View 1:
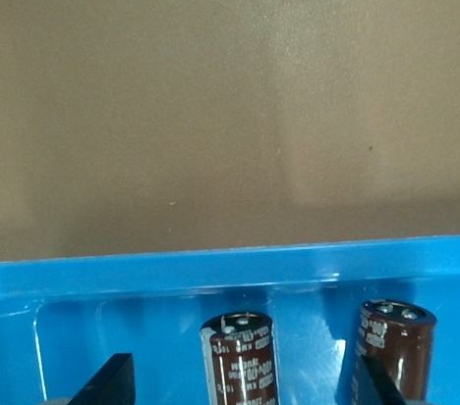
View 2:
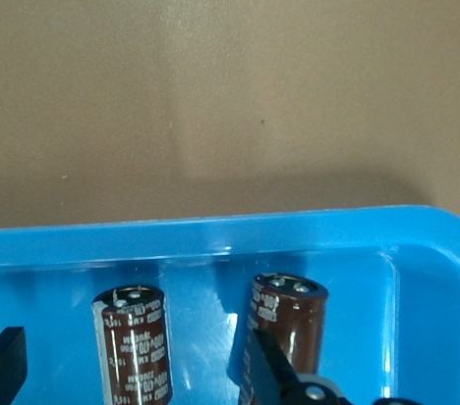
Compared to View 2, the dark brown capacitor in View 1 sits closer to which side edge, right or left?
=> right
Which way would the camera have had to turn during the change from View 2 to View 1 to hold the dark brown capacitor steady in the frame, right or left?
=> right
